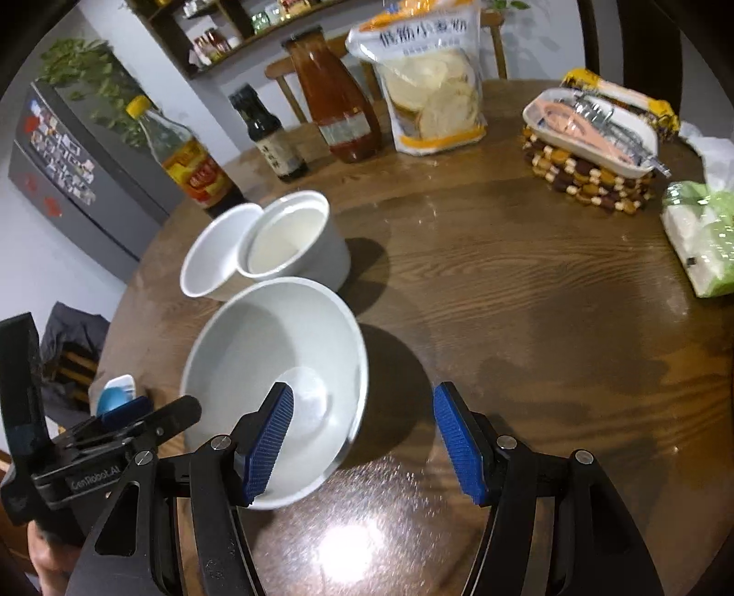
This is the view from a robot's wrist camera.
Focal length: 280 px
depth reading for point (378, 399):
0.182 m
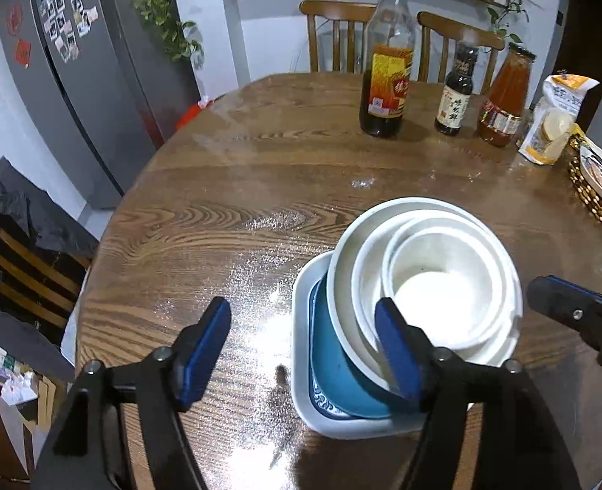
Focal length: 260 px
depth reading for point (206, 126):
0.389 m
